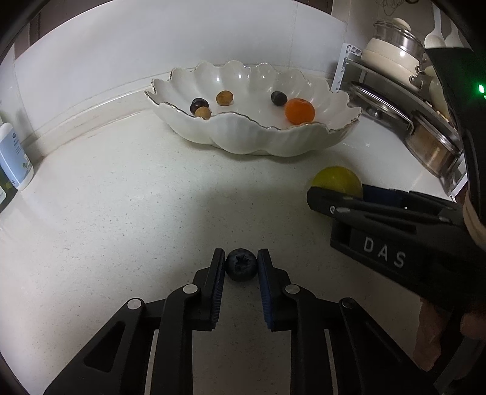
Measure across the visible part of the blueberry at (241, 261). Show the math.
True size ≈ 2.3 cm
Edge pixels: (241, 248), (241, 282)
Size in the image = 282 − 248 = 34 px
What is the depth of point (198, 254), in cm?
13.4
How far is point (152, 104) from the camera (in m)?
0.160
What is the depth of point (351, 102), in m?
0.413
